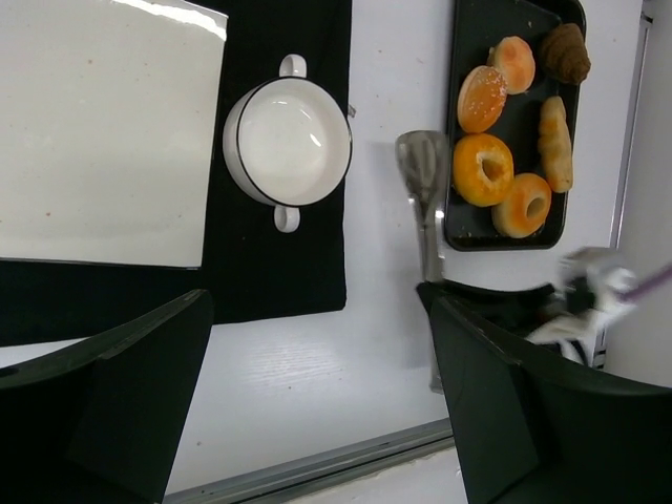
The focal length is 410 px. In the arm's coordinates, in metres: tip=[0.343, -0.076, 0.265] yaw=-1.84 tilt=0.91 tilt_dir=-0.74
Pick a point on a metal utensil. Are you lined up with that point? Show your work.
Metal utensil: pixel (423, 168)
Where the gripper would land if lowered straight down: (191, 250)
Offset right in the picture ≈ 0.218 m
Offset up in the picture ≈ 0.078 m
Picture right, in the arm's axes = (cos(yaw), sin(yaw)) = (cos(-1.84), sin(-1.84)) = (-0.266, -0.964)
Picture up, in the arm's axes = (-sin(yaw), cos(yaw)) = (0.964, -0.266)
Move = offset right × picture right + offset up × picture up = 0.218 × (-0.266, -0.964) + 0.078 × (0.964, -0.266) = (0.017, -0.231) m
Target = tip + move = (0.343, -0.076) + (0.017, -0.231) = (0.360, -0.307) m
Length of the move = √(0.017² + (-0.231)²) = 0.232 m
Lined up (within 0.02 m)? 0.232 ≥ 0.02, so no
